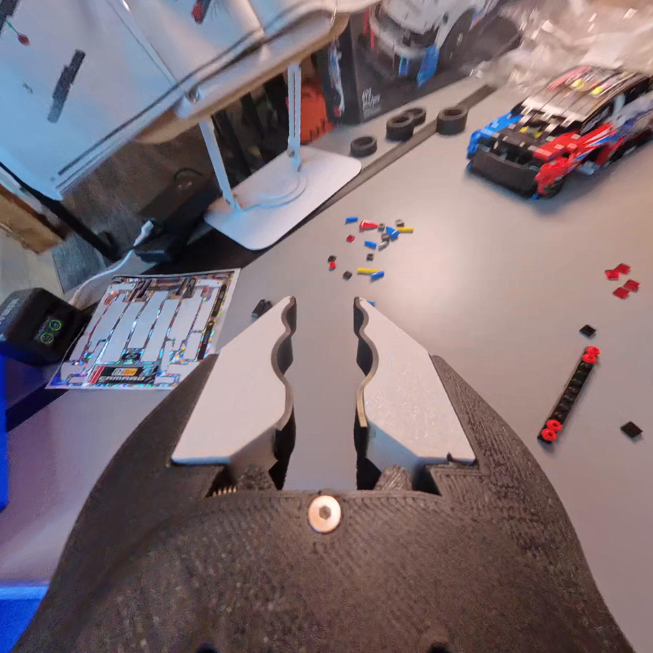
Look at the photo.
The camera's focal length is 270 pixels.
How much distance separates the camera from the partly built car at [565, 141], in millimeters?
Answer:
I'd say 283 millimeters.
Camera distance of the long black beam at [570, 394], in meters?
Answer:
Looks like 0.200 meters.
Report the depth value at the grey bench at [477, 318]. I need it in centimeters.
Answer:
The grey bench at [477, 318] sits about 25.2 centimeters away.
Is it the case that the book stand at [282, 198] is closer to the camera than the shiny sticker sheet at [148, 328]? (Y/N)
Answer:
N
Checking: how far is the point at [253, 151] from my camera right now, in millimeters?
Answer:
It's roughly 1991 millimeters from the lens.
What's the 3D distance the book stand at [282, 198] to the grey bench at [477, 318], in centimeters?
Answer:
Best guess: 31.5 centimeters.
